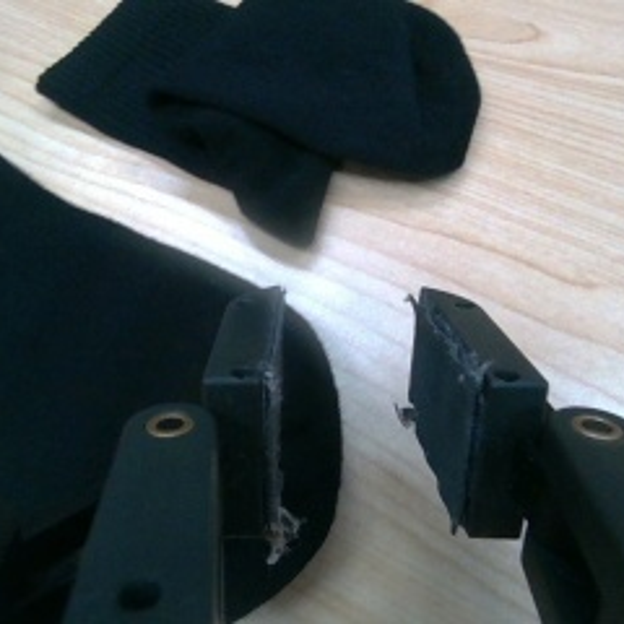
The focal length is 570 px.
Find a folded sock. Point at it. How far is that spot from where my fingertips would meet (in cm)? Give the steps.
Where the fingertips would meet: at (337, 344), depth ≈ 11.2 cm
Folded sock: at (289, 89), depth ≈ 17.1 cm
Ahead = object depth - fingertip depth = 17.1 - 11.2 = 5.9 cm
Right of the fingertips ≈ -1.0 cm
Down from the fingertips ≈ -7.4 cm
Distance = sqrt(ahead^2 + right^2 + down^2) = sqrt(5.9^2 + (-1.0)^2 + (-7.4)^2) = 9.5 cm
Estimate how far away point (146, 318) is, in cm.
15.6
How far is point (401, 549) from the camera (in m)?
0.126
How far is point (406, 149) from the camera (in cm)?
16.7
